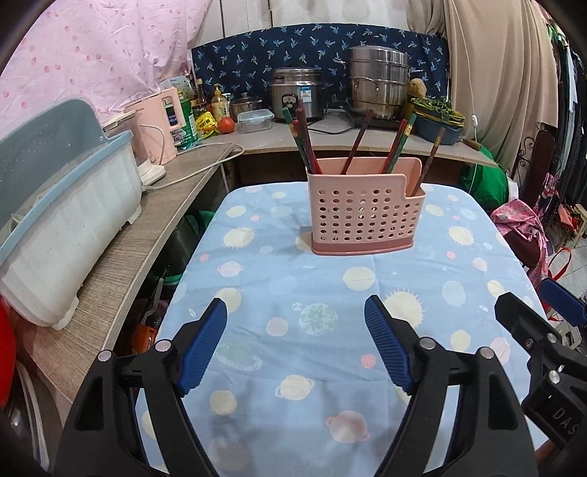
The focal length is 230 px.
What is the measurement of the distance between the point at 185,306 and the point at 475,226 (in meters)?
0.601

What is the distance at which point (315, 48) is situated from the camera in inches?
33.81

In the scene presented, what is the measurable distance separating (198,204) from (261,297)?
589 millimetres

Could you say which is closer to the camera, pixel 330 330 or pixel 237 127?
pixel 330 330

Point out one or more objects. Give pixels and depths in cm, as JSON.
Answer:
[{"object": "steamer pot", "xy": [378, 83], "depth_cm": 68.1}, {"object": "chopsticks", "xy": [356, 145], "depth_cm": 30.7}, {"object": "utensil holder", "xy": [364, 217], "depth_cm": 32.2}, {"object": "side counter", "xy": [121, 257], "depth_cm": 31.4}, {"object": "soft printed cloth", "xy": [330, 293], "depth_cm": 31.9}]

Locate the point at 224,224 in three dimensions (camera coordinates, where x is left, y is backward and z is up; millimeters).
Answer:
(149, -467, 30)

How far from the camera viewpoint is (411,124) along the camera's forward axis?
0.912 feet

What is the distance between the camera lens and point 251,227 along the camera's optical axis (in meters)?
0.451

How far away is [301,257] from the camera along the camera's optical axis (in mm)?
379

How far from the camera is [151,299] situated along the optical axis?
1.697 feet

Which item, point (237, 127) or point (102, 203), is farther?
point (237, 127)

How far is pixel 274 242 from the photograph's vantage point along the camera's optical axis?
41.1 centimetres

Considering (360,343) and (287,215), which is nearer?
(360,343)

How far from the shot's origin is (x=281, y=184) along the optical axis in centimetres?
57.3

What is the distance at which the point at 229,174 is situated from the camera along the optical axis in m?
0.860

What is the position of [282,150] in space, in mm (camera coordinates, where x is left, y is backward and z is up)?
(37, -696, 285)

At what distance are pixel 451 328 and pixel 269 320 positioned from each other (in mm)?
262

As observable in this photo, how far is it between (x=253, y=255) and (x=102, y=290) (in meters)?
0.276
